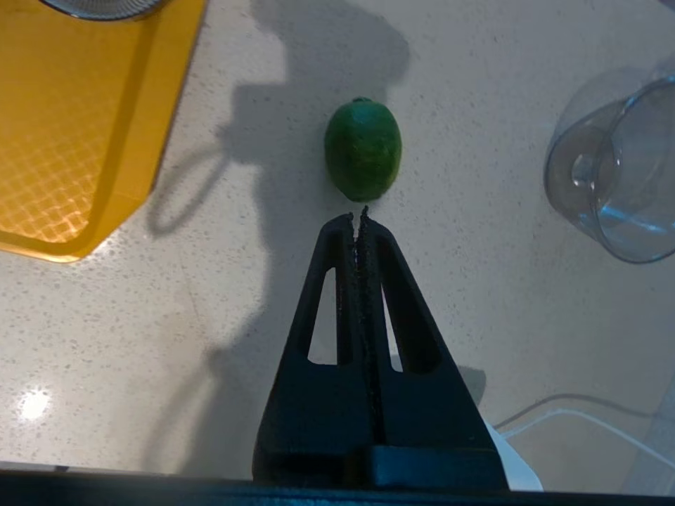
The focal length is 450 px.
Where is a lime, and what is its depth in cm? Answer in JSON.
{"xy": [363, 149], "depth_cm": 35.4}
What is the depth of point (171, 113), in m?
0.333
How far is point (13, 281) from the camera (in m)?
0.354
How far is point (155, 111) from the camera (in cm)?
32.9
